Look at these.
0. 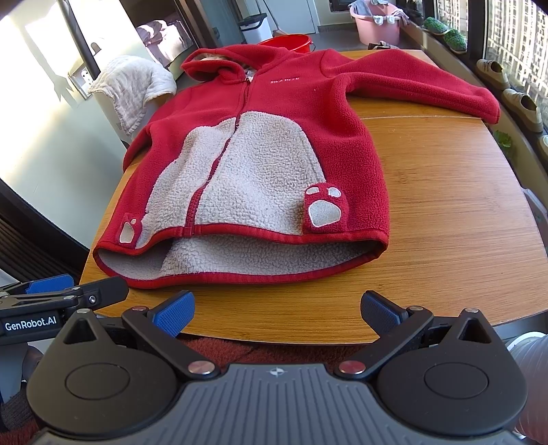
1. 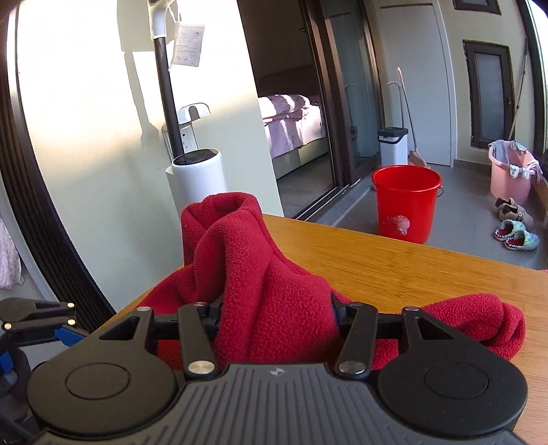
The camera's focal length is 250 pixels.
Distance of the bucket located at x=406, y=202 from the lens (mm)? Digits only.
981
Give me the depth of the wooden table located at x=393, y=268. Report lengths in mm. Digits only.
312
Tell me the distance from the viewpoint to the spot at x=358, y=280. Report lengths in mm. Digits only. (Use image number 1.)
308
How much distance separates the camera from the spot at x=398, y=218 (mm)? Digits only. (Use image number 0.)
204
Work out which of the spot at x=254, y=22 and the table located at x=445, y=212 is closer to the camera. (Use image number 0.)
table located at x=445, y=212
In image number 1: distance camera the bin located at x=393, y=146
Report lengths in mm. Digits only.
1632
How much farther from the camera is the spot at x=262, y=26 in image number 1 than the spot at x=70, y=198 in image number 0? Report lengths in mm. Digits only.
904
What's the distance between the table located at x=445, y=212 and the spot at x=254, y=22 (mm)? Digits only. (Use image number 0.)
2026
